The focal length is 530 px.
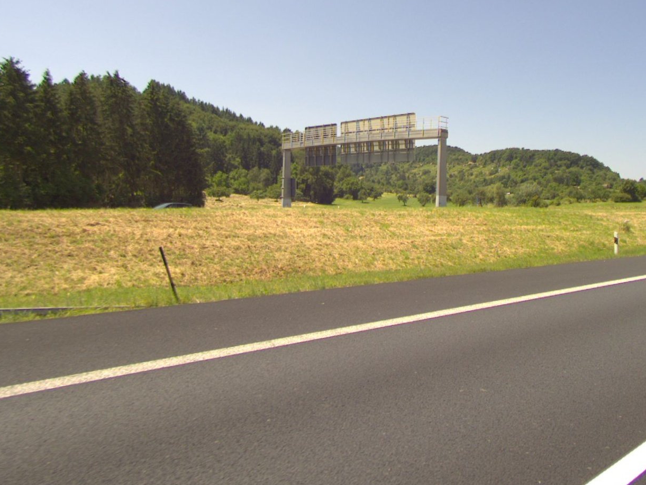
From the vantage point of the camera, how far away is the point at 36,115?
6391cm

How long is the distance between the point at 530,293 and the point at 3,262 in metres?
11.0

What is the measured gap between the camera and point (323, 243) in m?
17.6

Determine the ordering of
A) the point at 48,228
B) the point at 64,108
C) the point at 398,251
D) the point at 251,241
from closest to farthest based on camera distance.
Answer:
1. the point at 48,228
2. the point at 251,241
3. the point at 398,251
4. the point at 64,108

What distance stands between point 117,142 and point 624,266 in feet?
249

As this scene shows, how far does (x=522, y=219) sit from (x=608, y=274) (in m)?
16.8

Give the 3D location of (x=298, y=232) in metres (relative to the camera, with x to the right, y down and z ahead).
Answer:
(-0.86, -0.35, 18.33)

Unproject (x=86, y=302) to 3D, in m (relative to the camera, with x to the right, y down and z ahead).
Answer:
(-3.94, 0.96, 8.93)

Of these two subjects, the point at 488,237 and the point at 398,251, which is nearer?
the point at 398,251

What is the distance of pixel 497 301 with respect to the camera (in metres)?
9.17

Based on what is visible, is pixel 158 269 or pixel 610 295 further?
pixel 158 269

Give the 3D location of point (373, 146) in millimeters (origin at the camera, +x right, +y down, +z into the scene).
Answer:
(4671, -8552, 48333)

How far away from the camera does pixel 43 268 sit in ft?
38.5

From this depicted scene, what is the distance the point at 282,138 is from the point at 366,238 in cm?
3780

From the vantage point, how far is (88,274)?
39.1 feet

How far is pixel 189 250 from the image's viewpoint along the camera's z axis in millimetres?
14563

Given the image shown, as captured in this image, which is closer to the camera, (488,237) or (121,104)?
(488,237)

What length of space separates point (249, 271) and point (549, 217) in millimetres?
25459

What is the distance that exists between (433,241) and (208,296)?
12.8 meters

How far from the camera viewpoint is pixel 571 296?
989 cm

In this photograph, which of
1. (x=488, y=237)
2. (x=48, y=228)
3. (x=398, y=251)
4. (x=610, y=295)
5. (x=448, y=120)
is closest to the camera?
(x=610, y=295)

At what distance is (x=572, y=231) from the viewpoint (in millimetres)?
28873

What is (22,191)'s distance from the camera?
63.1 metres
